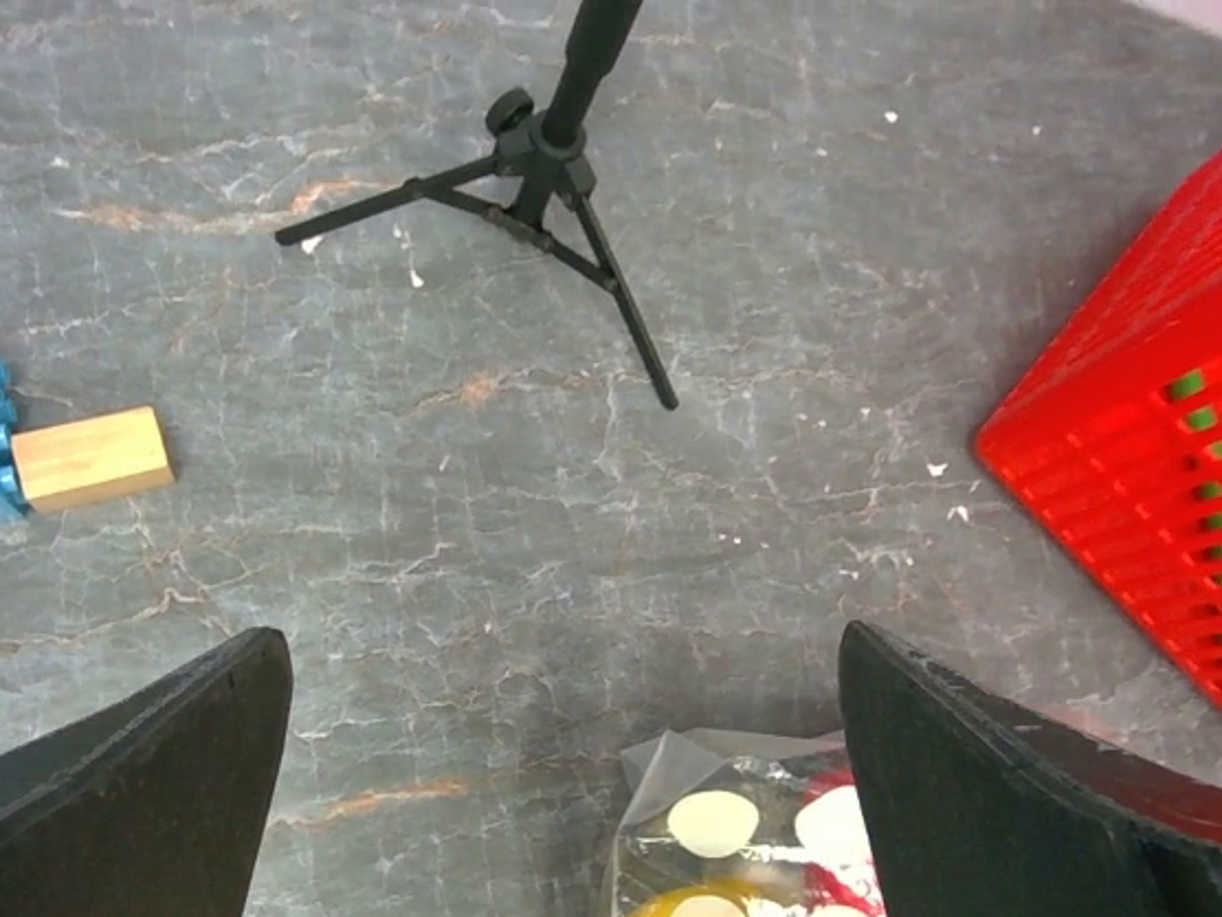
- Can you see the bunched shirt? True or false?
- False
- Find a wooden block. Give the pixel, then the depth in centimetres. Write absent for anything that's not in the picture.
- (93, 456), 34.3cm
